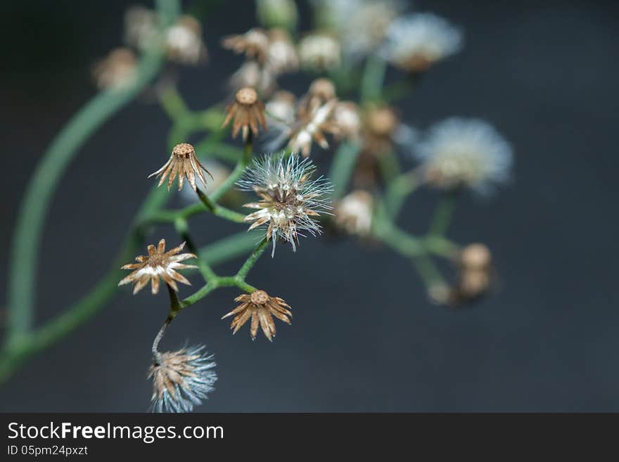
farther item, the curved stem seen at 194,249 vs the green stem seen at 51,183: The green stem.
